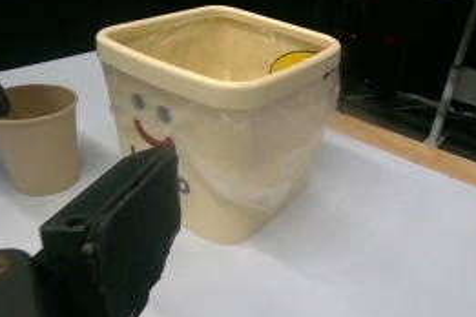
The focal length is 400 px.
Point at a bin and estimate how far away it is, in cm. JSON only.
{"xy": [223, 113], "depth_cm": 25.9}
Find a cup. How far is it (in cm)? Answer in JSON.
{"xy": [35, 150], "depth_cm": 32.5}
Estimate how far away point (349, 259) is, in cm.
33.4
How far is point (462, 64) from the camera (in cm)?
161.7
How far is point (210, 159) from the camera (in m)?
0.282
